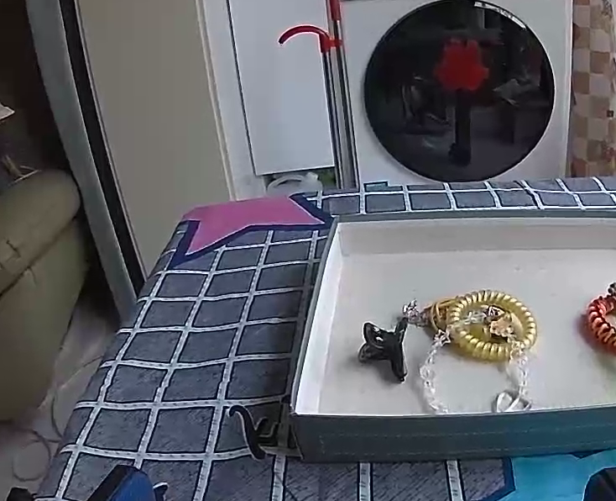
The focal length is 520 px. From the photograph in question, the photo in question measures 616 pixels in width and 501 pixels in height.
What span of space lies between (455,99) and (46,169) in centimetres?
100.8

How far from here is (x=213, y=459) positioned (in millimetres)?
259

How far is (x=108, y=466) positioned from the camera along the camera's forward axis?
262 millimetres

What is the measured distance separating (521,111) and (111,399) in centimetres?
124.3

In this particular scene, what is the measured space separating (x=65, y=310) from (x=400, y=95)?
0.936 metres

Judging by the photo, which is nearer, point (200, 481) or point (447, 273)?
point (200, 481)

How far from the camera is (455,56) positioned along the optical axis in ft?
3.914

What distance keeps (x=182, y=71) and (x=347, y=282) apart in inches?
30.15

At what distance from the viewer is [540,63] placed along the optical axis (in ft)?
3.890

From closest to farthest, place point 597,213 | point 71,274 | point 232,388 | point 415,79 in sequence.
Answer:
point 232,388
point 597,213
point 71,274
point 415,79

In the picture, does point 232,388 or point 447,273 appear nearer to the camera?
point 232,388

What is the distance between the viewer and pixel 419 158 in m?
1.333

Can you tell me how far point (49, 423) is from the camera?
3.484 feet

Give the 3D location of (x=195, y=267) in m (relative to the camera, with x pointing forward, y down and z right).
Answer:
(0.449, 0.014, -0.099)

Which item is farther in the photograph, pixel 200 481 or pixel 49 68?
pixel 49 68

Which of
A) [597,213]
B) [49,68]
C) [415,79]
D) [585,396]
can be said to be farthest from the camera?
[415,79]

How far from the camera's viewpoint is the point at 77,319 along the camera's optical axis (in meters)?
1.360

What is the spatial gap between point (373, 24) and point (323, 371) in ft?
3.567

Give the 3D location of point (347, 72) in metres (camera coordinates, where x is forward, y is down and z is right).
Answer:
(1.243, -0.446, 0.088)

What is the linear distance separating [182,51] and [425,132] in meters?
0.652

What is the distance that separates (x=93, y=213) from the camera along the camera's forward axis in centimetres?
114.8

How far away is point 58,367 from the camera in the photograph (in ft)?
3.990

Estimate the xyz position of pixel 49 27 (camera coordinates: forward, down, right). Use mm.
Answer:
(936, -486, -555)
